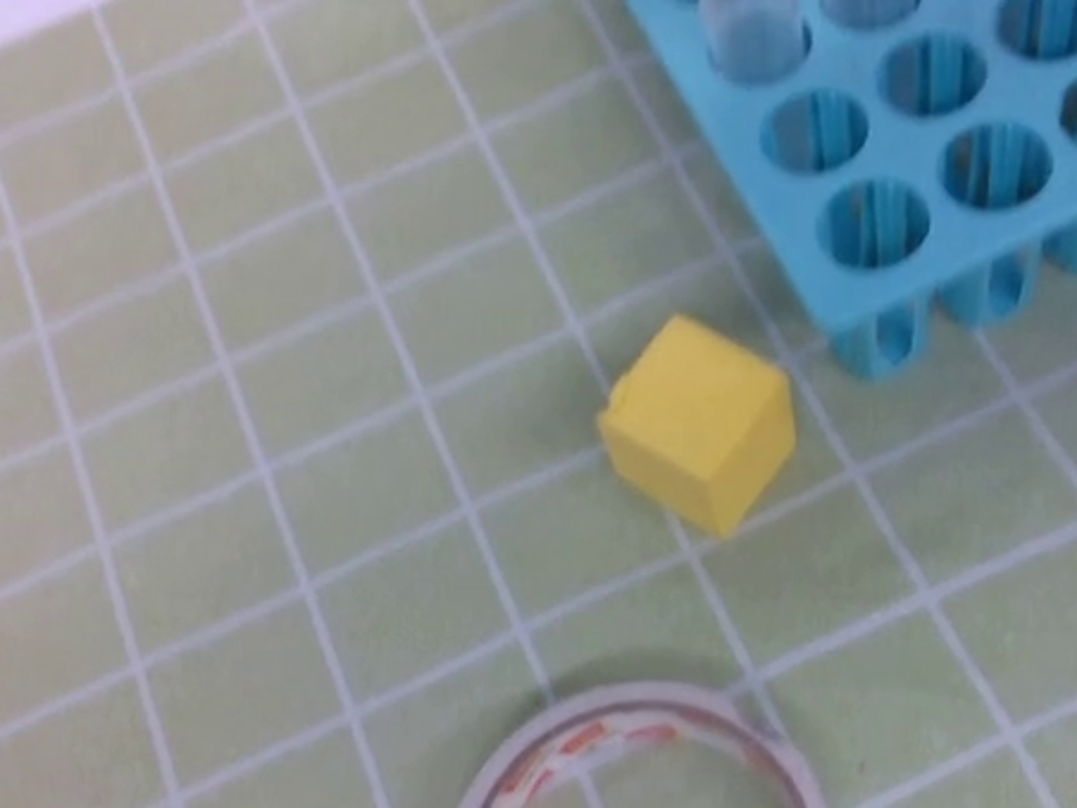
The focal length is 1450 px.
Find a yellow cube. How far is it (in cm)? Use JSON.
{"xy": [694, 427], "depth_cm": 35.7}
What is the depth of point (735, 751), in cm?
35.5
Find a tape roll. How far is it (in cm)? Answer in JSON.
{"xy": [637, 713], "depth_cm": 34.8}
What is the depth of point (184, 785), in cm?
37.5
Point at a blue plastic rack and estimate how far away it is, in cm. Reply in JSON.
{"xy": [959, 144], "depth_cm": 37.0}
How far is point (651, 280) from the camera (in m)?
0.426
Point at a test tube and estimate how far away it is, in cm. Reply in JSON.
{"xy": [746, 1], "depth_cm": 36.7}
